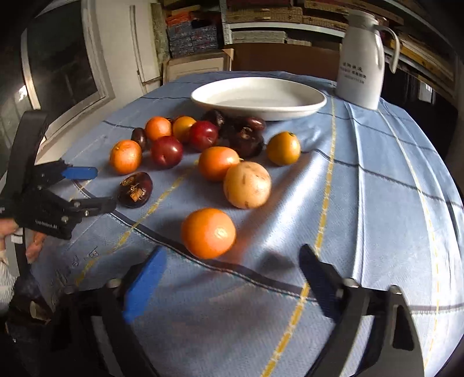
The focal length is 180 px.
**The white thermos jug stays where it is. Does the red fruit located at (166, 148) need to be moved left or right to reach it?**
right

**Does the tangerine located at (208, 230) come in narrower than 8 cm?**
yes

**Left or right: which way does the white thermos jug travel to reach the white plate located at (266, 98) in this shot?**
left

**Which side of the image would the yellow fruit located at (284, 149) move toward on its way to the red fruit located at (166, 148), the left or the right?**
left

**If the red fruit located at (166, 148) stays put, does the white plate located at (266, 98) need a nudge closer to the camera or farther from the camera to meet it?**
closer

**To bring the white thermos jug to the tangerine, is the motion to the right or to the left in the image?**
left

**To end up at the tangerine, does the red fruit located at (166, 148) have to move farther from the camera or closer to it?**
closer

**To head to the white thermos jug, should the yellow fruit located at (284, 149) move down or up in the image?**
up

